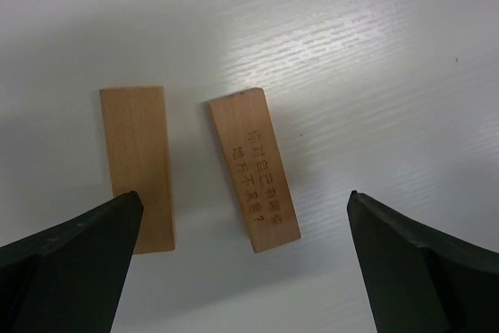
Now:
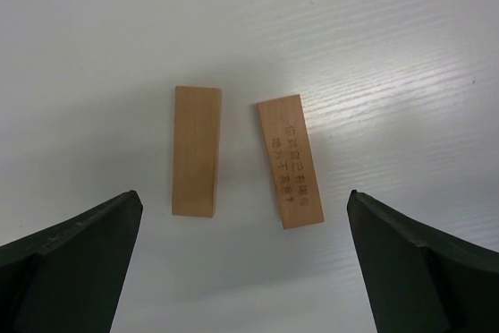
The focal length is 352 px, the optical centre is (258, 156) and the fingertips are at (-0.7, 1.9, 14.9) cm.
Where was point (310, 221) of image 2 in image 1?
[285, 240]
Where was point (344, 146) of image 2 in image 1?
[316, 145]
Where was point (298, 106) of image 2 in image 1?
[262, 104]
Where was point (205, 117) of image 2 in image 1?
[144, 127]
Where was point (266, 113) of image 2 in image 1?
[221, 115]
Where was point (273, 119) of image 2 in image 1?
[231, 123]
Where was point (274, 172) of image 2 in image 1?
[238, 189]
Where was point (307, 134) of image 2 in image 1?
[275, 139]
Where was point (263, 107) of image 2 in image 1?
[217, 108]
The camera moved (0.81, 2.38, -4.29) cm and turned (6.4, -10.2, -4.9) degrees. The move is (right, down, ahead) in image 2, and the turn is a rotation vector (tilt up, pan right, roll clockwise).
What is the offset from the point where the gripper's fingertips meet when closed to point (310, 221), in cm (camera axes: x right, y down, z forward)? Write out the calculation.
Match in image 1: (285, 240)
Lens distortion: small
With the camera's turn undone = (285, 240) rotated by (-6.4, 10.2, 4.9) degrees = (342, 291)
Shift in y = 291 - 221 = 70 px
Pixels from centre = 291 - 156 = 135 px
Depth = (focal length · move down - pixels from centre · move ahead) / shift = (352 · 2.38 - 135 · (-4.29)) / 70 = (837.76 - (-579.15)) / 70 = 1416.91 / 70 = 20.2 cm
Right of the camera = (x - centre x) · depth / focal length = (310 - 258) · 20.2 / 352 = 3.0 cm
Down from the camera = (y - centre y) · depth / focal length = (221 - 156) · 20.2 / 352 = 3.7 cm
From the fingertips = (right, down, depth) - fingertips = (3.0, 3.7, 20.2) - (-0.7, 1.9, 14.9) = (3.7, 1.8, 5.3) cm
If I closed now, would that point be between the fingertips? no
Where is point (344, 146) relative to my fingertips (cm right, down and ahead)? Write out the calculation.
Match in image 1: (316, 145)
Lens distortion: small
With the camera's turn undone = (316, 145) rotated by (-6.4, 10.2, 4.9) degrees = (382, 193)
Shift in y = 193 - 146 = 47 px
Pixels from centre = 193 - 156 = 37 px
Depth = (focal length · move down - pixels from centre · move ahead) / shift = (352 · 2.38 - 37 · (-4.29)) / 47 = (837.76 - (-158.73)) / 47 = 996.49 / 47 = 21.2 cm
Right of the camera = (x - centre x) · depth / focal length = (344 - 258) · 21.2 / 352 = 5.2 cm
Down from the camera = (y - centre y) · depth / focal length = (146 - 156) · 21.2 / 352 = -0.6 cm
From the fingertips = (right, down, depth) - fingertips = (5.2, -0.6, 21.2) - (-0.7, 1.9, 14.9) = (5.9, -2.5, 6.3) cm
If I closed now, would that point be between the fingertips? no
